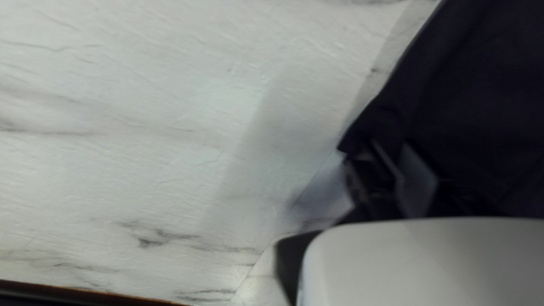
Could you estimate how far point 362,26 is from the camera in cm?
12.9

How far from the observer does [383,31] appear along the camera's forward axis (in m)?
0.13

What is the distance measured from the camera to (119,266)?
0.684 feet

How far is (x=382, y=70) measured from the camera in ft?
0.47

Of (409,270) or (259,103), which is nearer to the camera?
(409,270)

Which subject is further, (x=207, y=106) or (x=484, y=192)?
(x=484, y=192)

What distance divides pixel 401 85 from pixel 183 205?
137 millimetres

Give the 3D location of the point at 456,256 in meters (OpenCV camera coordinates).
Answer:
(0.045, 0.024, 0.070)

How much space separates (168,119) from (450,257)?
0.13 metres

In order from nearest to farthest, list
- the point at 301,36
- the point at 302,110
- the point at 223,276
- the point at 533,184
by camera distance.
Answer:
the point at 301,36, the point at 302,110, the point at 533,184, the point at 223,276

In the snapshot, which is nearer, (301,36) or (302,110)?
(301,36)

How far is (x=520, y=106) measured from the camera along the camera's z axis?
15.1cm

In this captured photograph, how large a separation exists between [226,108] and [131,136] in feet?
0.17

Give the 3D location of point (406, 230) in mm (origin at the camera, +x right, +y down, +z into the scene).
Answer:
(37, 20, 77)

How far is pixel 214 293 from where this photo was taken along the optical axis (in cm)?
23.9

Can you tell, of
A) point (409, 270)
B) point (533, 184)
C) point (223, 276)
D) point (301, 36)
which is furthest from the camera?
point (223, 276)

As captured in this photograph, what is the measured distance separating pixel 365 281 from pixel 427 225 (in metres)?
0.03

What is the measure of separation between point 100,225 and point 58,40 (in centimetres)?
11.1

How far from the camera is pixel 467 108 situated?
0.15m

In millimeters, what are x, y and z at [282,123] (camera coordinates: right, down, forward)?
(10, -16, 154)

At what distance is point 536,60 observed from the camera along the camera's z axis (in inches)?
5.47

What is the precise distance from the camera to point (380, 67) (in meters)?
0.14

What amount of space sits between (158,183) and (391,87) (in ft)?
0.44
